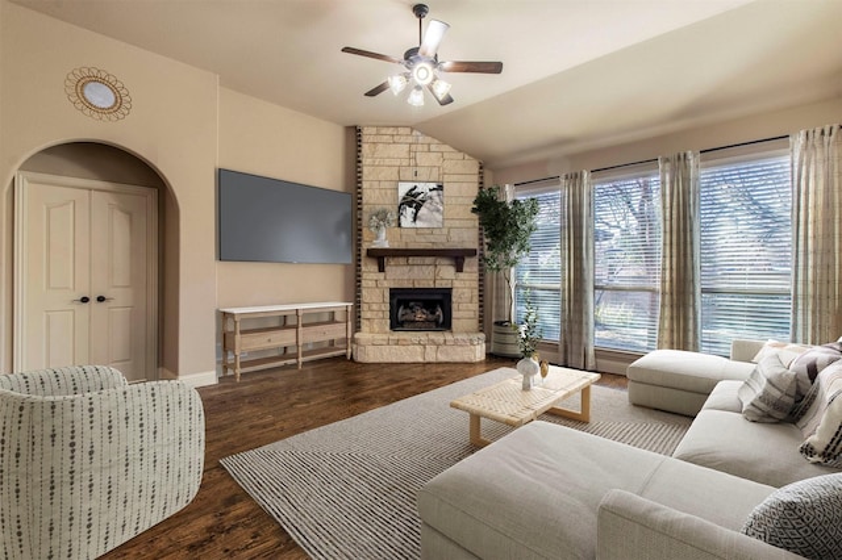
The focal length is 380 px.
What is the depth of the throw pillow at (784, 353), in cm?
251.8
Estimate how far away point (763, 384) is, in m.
1.934
